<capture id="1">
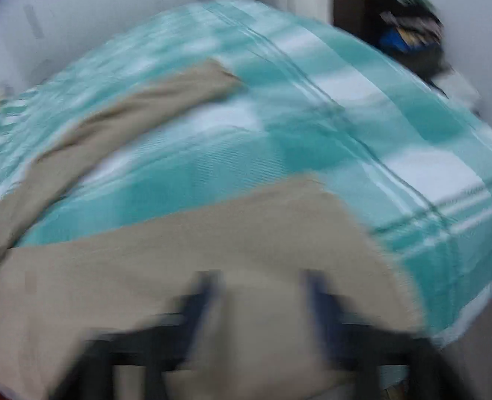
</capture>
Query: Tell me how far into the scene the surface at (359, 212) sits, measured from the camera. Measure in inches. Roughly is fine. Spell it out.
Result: six inches
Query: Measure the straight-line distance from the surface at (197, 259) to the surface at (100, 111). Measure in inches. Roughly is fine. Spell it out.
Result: fifteen inches
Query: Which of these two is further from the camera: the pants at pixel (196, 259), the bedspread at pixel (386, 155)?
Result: the bedspread
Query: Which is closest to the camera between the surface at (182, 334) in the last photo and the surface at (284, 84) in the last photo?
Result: the surface at (182, 334) in the last photo
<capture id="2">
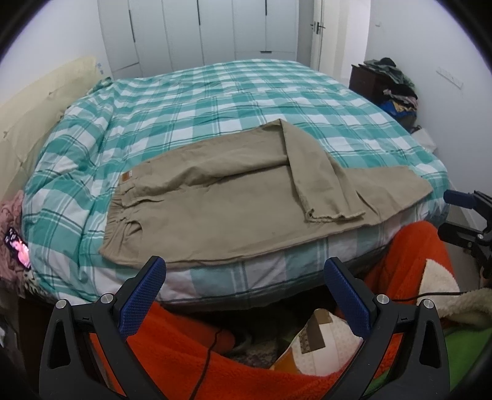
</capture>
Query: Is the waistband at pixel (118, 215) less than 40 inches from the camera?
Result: yes
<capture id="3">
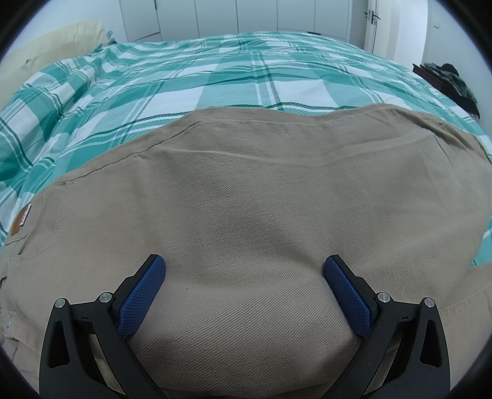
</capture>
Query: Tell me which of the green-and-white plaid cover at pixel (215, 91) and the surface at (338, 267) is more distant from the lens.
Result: the green-and-white plaid cover at pixel (215, 91)
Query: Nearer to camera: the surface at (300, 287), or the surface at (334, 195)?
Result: the surface at (300, 287)
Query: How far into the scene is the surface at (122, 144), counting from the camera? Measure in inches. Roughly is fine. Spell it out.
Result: six inches
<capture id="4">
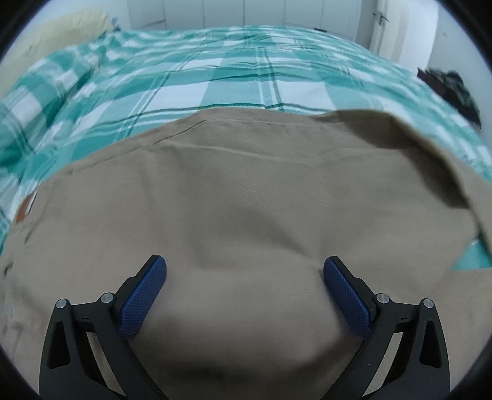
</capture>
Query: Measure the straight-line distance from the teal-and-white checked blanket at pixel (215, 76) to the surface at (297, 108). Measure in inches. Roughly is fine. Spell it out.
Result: six inches
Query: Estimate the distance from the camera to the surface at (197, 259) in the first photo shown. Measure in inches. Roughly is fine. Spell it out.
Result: six inches
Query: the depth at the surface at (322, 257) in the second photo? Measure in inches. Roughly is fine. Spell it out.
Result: fourteen inches
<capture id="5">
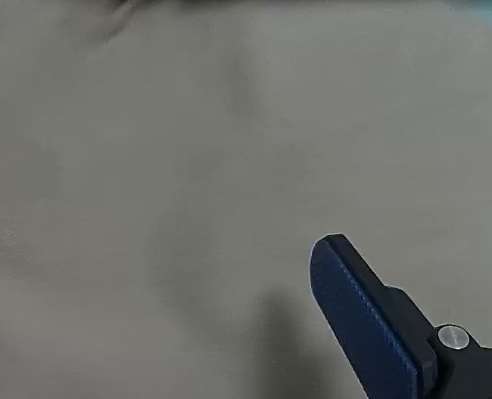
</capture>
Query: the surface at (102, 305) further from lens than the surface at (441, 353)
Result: yes
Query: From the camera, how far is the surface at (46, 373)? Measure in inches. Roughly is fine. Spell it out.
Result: four inches
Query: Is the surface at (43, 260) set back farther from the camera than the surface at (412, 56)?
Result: no
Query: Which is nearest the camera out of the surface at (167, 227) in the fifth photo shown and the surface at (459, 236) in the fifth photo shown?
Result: the surface at (167, 227) in the fifth photo shown
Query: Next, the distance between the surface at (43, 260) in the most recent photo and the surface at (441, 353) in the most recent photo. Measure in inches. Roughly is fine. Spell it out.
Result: four inches
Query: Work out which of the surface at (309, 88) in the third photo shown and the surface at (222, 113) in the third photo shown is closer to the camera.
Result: the surface at (222, 113) in the third photo shown
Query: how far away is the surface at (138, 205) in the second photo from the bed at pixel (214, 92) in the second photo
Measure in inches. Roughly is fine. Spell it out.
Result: thirty inches
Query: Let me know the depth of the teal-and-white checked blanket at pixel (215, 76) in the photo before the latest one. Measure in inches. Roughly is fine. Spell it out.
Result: ten inches
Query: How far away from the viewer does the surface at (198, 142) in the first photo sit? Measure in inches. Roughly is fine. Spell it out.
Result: ten inches
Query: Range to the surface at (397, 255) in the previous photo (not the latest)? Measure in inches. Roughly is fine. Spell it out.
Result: four inches
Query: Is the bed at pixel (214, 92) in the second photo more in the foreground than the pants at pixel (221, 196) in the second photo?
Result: no
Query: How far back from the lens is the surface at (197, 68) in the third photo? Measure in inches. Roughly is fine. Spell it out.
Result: thirteen inches
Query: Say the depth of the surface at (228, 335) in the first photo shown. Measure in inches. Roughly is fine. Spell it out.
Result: five inches
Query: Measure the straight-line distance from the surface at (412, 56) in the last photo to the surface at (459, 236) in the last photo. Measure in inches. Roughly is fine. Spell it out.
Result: four inches
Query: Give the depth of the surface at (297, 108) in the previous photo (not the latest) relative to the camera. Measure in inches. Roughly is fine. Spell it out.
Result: eight inches
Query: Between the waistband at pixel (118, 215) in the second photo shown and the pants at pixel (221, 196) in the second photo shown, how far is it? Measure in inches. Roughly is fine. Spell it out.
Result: ten inches
